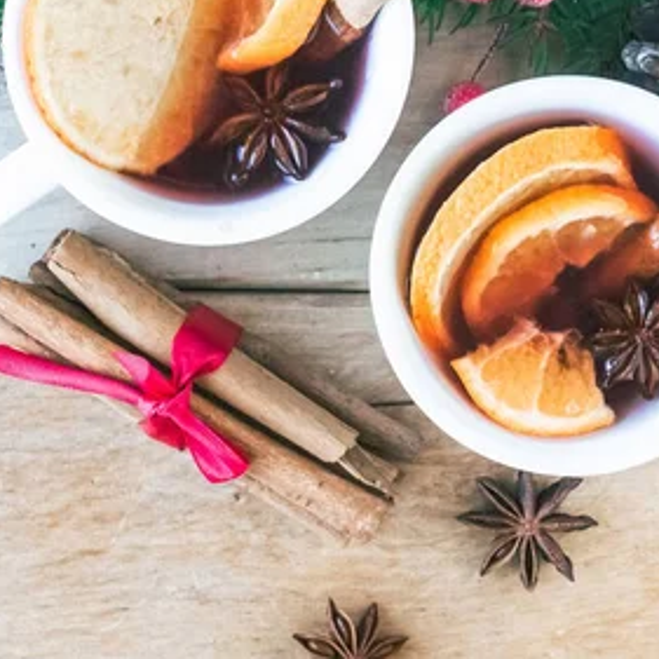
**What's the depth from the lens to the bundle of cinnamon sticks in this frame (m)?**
The depth is 0.512 m.

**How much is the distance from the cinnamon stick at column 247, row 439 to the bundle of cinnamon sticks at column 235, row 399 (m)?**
Estimated: 0.010 m.

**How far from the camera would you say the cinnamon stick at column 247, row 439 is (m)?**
About 0.511 m from the camera.

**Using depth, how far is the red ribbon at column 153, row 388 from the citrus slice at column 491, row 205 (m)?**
Roughly 0.091 m.

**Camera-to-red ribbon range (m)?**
That's 0.502 m.

